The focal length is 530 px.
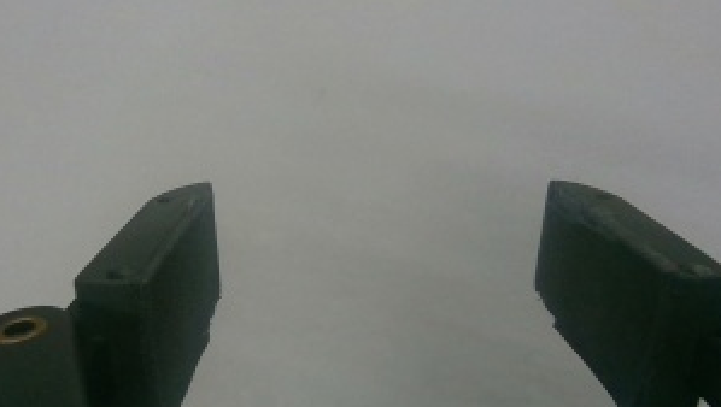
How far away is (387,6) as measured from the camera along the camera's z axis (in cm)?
20.7

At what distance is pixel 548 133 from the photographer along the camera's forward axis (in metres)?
0.171

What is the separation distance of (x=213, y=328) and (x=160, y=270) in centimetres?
8.0

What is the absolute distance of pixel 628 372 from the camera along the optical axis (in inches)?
3.12

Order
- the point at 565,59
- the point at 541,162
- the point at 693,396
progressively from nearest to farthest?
the point at 693,396 → the point at 541,162 → the point at 565,59

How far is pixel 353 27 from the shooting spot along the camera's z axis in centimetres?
20.3

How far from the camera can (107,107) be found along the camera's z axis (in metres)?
0.193

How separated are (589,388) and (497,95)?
0.319 feet

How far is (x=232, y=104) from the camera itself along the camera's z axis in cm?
18.8

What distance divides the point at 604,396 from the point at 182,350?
105 mm

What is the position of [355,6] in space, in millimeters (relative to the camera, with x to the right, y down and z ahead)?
(-2, -78, 209)

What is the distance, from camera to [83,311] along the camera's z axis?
2.68 inches

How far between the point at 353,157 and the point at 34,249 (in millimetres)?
107

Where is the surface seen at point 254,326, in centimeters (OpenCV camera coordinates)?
(-3.0, 3.5, 14.6)

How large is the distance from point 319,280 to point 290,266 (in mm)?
10

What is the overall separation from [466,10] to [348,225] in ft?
0.329

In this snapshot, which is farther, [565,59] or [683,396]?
[565,59]

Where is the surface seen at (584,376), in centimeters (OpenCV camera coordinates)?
(5.7, 4.4, 13.3)

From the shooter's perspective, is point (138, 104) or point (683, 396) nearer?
point (683, 396)

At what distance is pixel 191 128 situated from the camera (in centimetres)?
18.4

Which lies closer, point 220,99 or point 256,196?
point 256,196

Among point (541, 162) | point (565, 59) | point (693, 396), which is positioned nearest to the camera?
point (693, 396)

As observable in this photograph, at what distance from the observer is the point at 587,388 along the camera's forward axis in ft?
0.432
